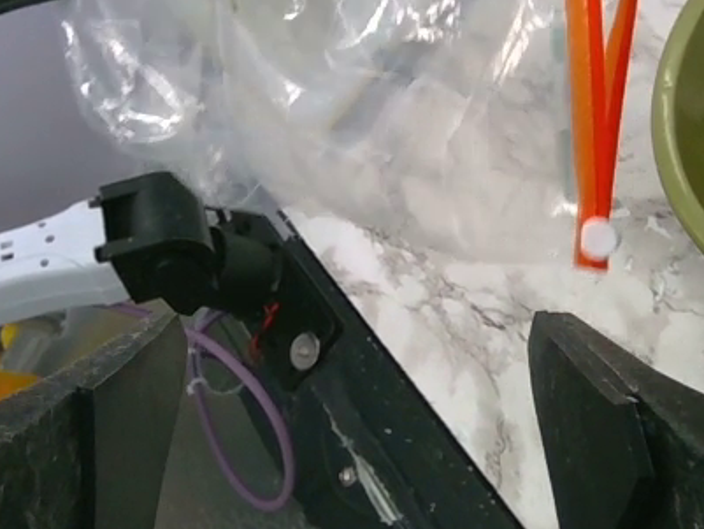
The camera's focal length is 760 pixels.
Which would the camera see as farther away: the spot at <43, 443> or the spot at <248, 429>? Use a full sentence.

Of the spot at <43, 443> and the spot at <248, 429>, the one sitting further away is the spot at <248, 429>.

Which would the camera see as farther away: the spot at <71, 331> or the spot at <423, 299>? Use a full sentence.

Of the spot at <71, 331> and the spot at <423, 299>, the one sitting further away is the spot at <71, 331>.

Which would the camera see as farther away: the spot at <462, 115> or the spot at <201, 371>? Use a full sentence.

Of the spot at <462, 115> and the spot at <201, 371>, the one sitting further away is the spot at <201, 371>.

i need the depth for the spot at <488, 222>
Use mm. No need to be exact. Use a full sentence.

The spot at <488, 222> has a depth from the camera of 494 mm.

